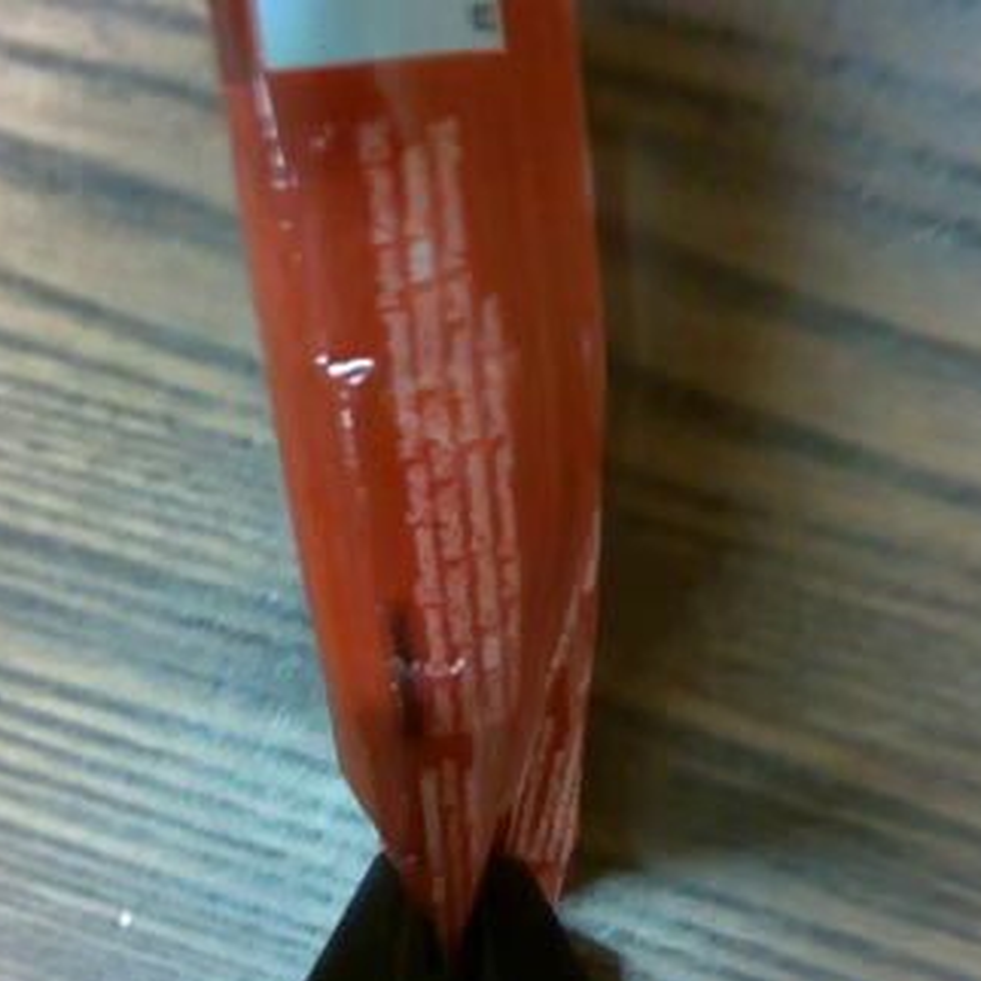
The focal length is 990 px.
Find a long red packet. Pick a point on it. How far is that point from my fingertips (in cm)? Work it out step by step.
Where the fingertips would meet: at (462, 907), depth: about 9.5 cm
Long red packet: at (406, 120), depth: about 6.4 cm
Forward = object depth - fingertip depth = 6.4 - 9.5 = -3.1 cm
Right of the fingertips: about -0.4 cm
Down from the fingertips: about -6.2 cm
Distance = sqrt(forward^2 + right^2 + down^2) = sqrt((-3.1)^2 + (-0.4)^2 + (-6.2)^2) = 6.9 cm
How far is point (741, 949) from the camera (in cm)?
9.8
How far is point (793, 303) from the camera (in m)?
0.075
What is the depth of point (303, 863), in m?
0.103
